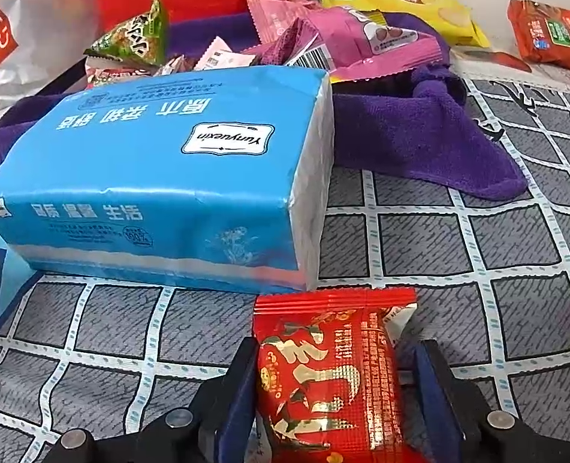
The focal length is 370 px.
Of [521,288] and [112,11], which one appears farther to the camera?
[112,11]

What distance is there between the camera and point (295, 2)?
0.787 ft

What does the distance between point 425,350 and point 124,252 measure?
4.29 inches

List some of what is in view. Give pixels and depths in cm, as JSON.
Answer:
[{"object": "red snack packet", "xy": [333, 399], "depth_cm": 8.9}, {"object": "blue tissue pack", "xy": [165, 183], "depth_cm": 10.4}]

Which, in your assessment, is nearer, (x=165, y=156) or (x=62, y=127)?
(x=165, y=156)

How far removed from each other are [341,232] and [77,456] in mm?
128

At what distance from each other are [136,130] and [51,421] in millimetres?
114

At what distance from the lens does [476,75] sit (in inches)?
10.41

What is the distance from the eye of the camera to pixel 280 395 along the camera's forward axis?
0.093 metres

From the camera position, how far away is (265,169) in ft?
0.333

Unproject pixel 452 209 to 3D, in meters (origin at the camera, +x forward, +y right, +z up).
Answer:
(0.157, 0.076, 0.011)

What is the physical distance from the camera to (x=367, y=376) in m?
0.091

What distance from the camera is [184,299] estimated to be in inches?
5.53

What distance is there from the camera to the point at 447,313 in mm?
122

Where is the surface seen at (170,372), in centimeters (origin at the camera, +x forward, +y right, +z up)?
(12.1, -4.2, -4.9)

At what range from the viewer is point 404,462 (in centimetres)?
8.0

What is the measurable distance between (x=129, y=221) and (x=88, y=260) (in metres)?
0.046

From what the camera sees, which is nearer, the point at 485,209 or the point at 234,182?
the point at 234,182
